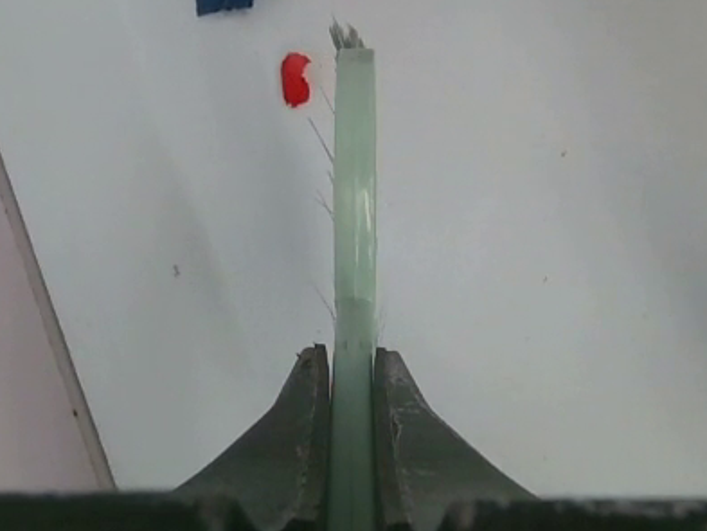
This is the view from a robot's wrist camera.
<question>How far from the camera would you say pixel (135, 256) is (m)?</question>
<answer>That's 0.488 m.</answer>
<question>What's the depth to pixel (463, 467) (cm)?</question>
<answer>Approximately 8.3 cm.</answer>
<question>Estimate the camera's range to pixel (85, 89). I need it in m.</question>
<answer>That's 0.508 m.</answer>
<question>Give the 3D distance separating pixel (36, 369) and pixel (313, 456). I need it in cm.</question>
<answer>It comes to 51.0 cm.</answer>
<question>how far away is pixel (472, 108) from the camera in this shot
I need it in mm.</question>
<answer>Looks like 413 mm.</answer>
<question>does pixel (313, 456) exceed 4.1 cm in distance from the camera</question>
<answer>yes</answer>
